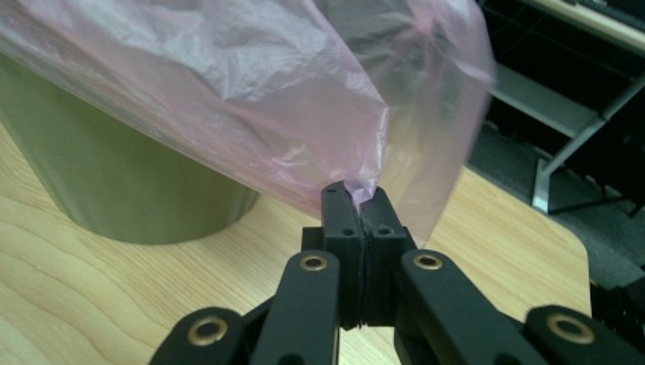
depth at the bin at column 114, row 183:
6.8in.
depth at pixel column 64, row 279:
7.7in.
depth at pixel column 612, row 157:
64.8in.
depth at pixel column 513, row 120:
75.6in.
